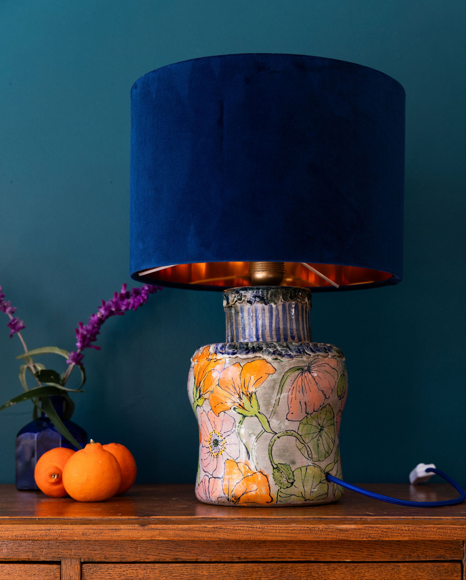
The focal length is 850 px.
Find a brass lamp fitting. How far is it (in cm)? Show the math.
Position in the image: (267, 272)
Endpoints: (249, 272), (284, 272)
Size in pixels = 284 - 249 = 35 px
Actual size: about 4.0 cm
Depth = focal length * actual size / size in pixels = 850 * 4.0 / 35 = 97.1 cm
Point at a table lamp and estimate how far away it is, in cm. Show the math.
Position in the image: (269, 245)
Endpoints: (265, 54), (269, 503)
Size in pixels = sqrt((269 - 265)^2 + (503 - 54)^2) = 449 px
Actual size: about 47.5 cm
Depth = focal length * actual size / size in pixels = 850 * 47.5 / 449 = 89.9 cm
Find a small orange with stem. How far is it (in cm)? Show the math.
Position in the image: (92, 474)
Endpoints: (72, 497), (110, 453)
Size in pixels = sqrt((110 - 72)^2 + (497 - 453)^2) = 58 px
Actual size: about 6.5 cm
Depth = focal length * actual size / size in pixels = 850 * 6.5 / 58 = 95.3 cm
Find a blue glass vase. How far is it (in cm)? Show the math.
Position in the image: (43, 440)
Endpoints: (17, 488), (72, 405)
Size in pixels = sqrt((72 - 17)^2 + (488 - 405)^2) = 100 px
Actual size: about 12.4 cm
Depth = focal length * actual size / size in pixels = 850 * 12.4 / 100 = 105.4 cm
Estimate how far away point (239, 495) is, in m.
0.905
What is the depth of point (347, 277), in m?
1.074
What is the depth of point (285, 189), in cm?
86.4
